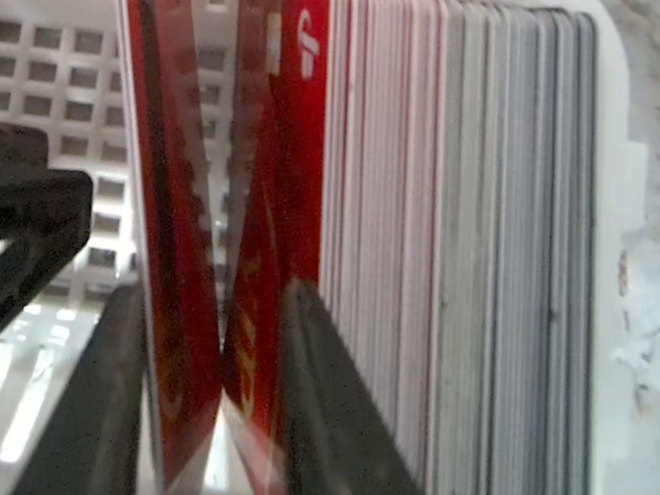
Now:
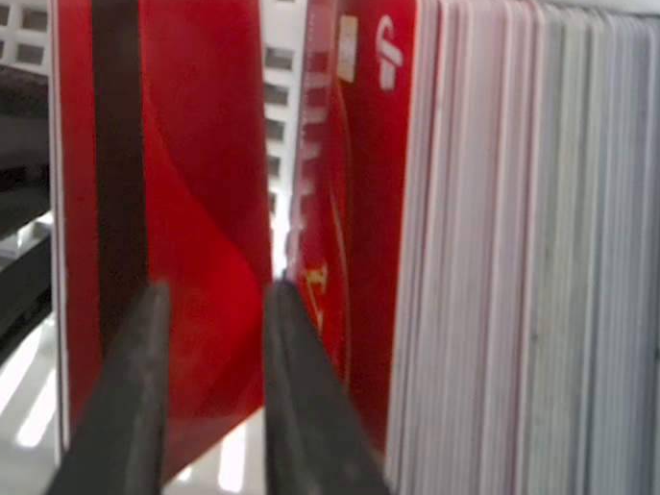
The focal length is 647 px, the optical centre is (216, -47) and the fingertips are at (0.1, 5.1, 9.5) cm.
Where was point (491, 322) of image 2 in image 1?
[404, 293]
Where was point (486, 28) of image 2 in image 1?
[393, 19]
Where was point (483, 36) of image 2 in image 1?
[390, 26]
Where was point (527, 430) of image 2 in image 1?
[437, 392]
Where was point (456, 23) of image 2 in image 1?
[365, 14]
